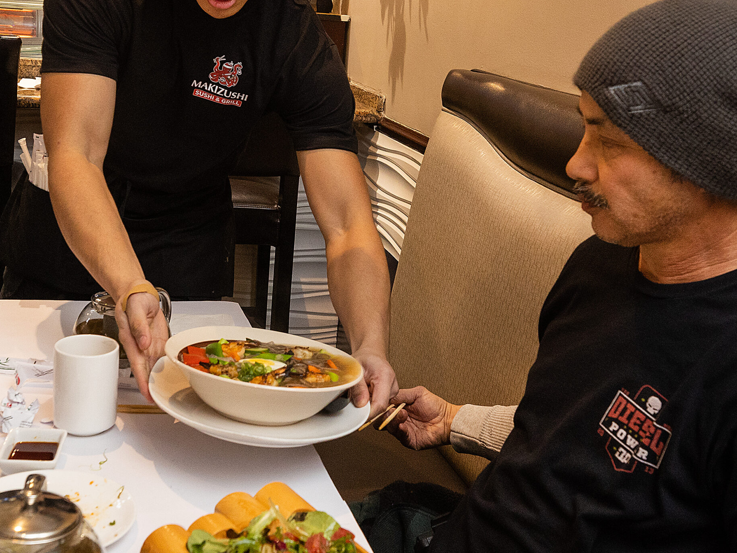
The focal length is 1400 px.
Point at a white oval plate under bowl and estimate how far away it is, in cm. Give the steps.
Position in the image: (240, 432)
Edge pixels: (152, 397), (355, 429)
Apparent size = √((355 - 152)² + (429 - 397)²) = 206 px
Real size ≈ 22.5 cm
Depth = focal length × real size / apparent size = 1400 × 22.5 / 206 = 152.9 cm
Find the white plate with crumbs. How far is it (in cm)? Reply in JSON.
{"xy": [72, 486], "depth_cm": 141.1}
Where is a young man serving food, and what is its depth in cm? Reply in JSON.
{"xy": [191, 99], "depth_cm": 200.7}
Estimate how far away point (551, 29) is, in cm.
219.1
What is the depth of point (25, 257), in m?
2.151
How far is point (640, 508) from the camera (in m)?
1.414
